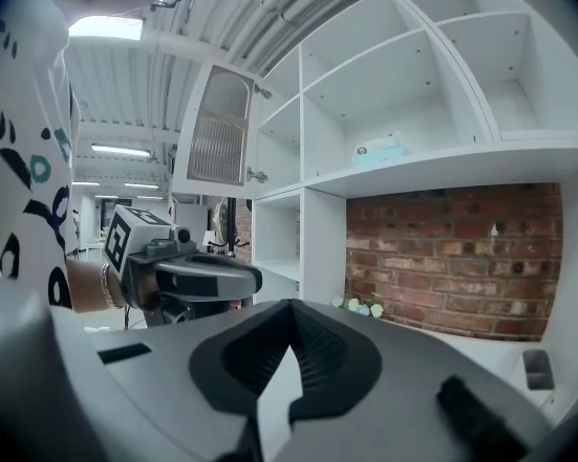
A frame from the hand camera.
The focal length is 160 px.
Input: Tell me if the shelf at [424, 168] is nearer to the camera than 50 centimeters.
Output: Yes
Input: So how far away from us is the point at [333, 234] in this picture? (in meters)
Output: About 0.509 meters from the camera.
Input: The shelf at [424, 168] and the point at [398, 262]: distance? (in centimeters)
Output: That's roughly 37.0 centimeters.
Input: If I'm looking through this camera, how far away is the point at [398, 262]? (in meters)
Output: About 0.490 meters.
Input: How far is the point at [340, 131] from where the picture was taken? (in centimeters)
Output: 54.0 centimeters.
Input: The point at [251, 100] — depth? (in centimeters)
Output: It's about 58.7 centimeters away.
